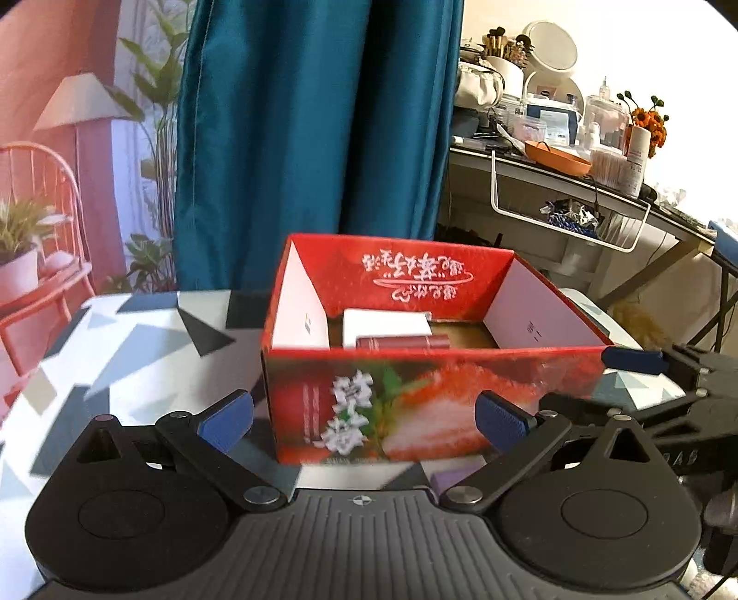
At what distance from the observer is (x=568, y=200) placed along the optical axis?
627mm

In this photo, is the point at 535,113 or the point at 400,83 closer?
the point at 400,83

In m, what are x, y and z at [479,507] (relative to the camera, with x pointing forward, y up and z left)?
(0.056, -0.037, -0.022)

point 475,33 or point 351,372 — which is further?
point 475,33

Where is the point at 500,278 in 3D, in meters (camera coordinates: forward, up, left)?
(0.453, 0.047, -0.193)

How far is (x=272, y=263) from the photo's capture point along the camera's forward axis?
1.679ft

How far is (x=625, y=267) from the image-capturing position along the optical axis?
1003 mm

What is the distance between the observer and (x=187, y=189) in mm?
403

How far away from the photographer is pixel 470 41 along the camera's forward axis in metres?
0.745

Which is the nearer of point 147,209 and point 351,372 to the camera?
point 351,372

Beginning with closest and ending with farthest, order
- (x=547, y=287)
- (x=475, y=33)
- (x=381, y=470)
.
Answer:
(x=381, y=470)
(x=547, y=287)
(x=475, y=33)

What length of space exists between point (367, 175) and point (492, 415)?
44.3 centimetres

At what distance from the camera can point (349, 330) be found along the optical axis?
1.343ft

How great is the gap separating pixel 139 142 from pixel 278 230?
60.6 centimetres

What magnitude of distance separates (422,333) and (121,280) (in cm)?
82.3

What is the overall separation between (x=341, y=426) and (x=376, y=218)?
1.171ft

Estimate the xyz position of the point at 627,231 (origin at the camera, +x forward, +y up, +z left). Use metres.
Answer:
(0.958, 0.291, -0.967)

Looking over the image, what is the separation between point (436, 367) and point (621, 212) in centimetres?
62.0

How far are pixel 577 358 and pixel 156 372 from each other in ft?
1.423

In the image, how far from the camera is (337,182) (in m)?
0.460

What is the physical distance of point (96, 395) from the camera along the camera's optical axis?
29.5cm

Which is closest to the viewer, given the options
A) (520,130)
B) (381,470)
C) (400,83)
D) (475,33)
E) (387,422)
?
(387,422)

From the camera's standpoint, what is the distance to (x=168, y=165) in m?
0.811
